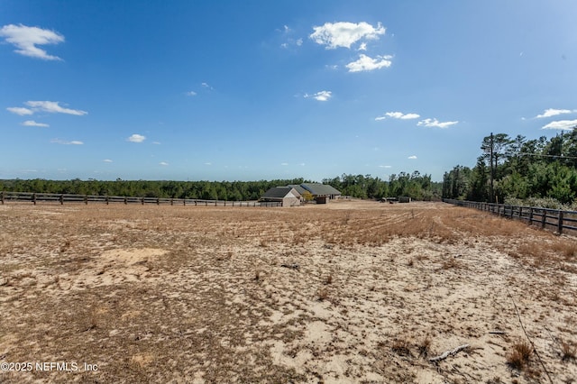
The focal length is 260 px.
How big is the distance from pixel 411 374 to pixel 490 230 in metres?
17.2

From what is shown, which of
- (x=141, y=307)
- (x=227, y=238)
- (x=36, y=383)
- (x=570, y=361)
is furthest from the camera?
(x=227, y=238)

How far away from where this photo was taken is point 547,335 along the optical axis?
16.6 feet

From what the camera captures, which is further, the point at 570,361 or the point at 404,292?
the point at 404,292

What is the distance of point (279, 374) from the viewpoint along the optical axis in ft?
13.1

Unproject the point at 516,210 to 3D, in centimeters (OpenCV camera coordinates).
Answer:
(1989, 161, 2280)

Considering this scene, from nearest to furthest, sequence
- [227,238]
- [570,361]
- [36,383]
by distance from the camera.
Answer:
[36,383]
[570,361]
[227,238]

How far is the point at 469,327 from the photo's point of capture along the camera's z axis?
5426 mm

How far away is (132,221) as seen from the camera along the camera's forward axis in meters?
17.9

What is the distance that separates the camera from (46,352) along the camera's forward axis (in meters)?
4.27

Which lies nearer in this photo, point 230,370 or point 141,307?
point 230,370

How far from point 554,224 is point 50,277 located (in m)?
24.5

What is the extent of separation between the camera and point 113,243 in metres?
11.2

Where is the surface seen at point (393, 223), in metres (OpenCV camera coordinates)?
(9.07, 2.69, 22.53)

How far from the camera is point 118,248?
10508 millimetres

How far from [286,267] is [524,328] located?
632 centimetres

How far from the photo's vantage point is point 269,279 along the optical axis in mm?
8023

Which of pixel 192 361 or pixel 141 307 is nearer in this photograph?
pixel 192 361

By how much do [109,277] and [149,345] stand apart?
4170mm

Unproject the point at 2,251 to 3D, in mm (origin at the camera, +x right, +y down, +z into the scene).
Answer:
(-10086, 2081, 9195)

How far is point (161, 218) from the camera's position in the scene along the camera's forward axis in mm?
20875

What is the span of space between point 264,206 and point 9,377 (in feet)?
171

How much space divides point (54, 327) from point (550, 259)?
1542 centimetres
